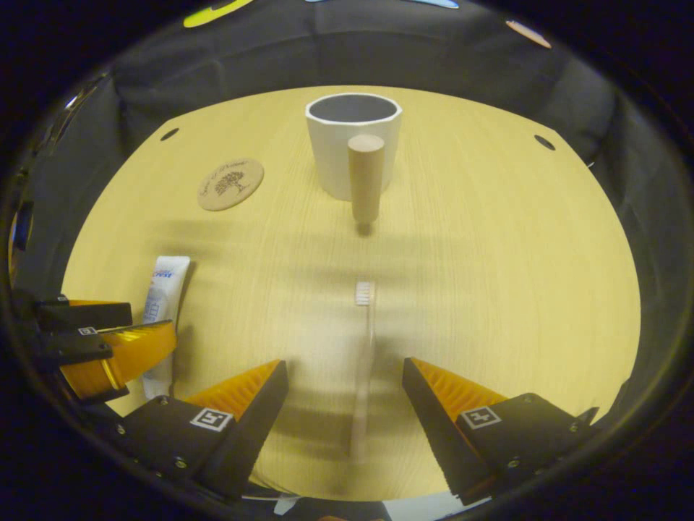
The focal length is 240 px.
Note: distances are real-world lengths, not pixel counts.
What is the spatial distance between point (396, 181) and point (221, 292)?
0.713ft

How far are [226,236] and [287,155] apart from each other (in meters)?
0.14

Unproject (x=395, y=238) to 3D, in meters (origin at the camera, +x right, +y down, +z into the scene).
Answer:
(0.044, -0.023, 0.206)

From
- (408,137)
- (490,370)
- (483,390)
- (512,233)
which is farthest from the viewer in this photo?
(408,137)

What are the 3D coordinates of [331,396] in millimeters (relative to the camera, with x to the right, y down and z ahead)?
(-12, 120, 153)

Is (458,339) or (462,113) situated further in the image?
(462,113)

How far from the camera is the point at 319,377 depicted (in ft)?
0.52

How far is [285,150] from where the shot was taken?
0.27 meters

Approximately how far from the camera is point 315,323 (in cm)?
17.8

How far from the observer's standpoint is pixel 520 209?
0.21 metres

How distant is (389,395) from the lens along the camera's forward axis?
0.15 meters

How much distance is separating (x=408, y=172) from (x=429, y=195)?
1.67 inches

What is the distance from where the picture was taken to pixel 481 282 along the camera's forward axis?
0.601 feet

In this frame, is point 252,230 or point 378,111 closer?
point 378,111

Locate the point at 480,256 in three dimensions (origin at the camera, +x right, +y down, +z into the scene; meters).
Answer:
(0.126, -0.005, 0.193)

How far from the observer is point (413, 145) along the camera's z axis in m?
0.26

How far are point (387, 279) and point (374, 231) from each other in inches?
2.09

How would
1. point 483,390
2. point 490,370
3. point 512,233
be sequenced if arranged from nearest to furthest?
point 483,390 < point 490,370 < point 512,233

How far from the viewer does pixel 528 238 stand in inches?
7.76

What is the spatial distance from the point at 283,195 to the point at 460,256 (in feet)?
0.63

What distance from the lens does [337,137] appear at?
152 mm

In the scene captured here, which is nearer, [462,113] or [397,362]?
[397,362]

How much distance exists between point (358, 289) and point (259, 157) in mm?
235
